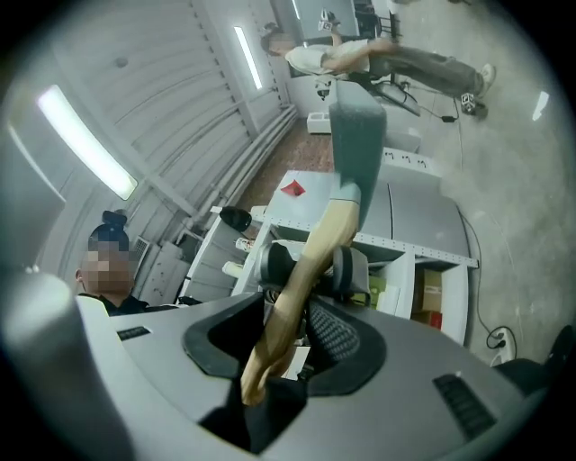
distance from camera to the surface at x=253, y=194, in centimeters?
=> 204.9
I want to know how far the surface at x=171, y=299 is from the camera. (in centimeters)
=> 122.3
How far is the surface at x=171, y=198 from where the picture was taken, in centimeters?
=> 125.0
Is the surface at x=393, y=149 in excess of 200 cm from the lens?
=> no
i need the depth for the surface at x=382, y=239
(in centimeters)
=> 65.6
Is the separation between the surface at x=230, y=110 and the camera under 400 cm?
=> yes
